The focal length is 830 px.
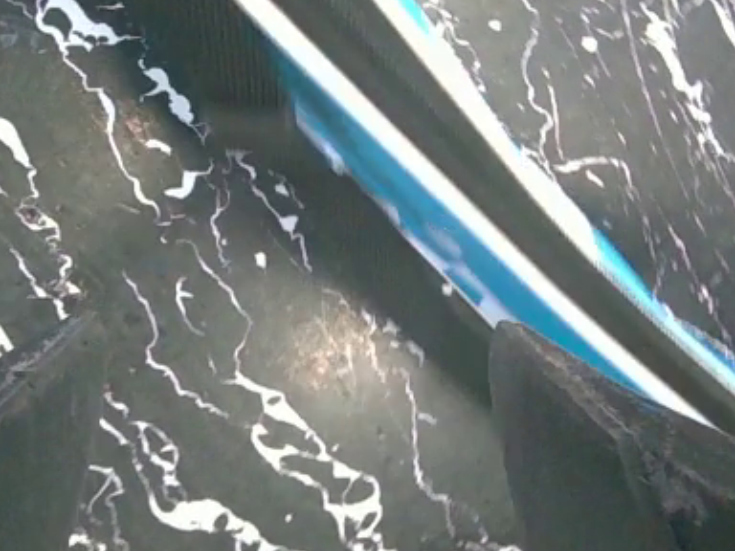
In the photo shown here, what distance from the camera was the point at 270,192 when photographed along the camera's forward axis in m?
0.374

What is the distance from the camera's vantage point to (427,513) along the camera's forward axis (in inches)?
16.23

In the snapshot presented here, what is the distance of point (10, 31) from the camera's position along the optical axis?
338 millimetres

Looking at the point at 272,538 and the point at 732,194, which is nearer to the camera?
the point at 272,538

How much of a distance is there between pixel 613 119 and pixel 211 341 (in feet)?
0.726

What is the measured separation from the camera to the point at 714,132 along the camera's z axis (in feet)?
1.397

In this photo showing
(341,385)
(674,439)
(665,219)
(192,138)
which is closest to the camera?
(674,439)

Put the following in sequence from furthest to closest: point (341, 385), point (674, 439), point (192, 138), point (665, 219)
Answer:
point (665, 219) → point (341, 385) → point (192, 138) → point (674, 439)

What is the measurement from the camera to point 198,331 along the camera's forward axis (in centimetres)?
37.4

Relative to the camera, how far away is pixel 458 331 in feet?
1.329

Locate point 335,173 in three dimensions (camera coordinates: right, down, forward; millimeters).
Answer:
(-15, -47, 380)

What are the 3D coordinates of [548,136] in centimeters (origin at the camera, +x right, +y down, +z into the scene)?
(8.6, -6.7, 40.4)

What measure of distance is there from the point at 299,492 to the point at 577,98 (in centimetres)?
23.1

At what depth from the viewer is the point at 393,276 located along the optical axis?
393 mm

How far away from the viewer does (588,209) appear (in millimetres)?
414

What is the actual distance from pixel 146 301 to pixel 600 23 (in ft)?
0.827

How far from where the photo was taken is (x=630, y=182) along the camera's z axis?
41.8 centimetres

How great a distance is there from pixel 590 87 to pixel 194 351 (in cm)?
22.7

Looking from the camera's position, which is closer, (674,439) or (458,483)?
(674,439)

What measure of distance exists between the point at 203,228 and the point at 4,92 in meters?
0.103

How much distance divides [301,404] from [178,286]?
80mm

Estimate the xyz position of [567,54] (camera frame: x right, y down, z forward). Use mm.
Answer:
(95, -107, 402)

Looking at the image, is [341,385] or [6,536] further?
[341,385]
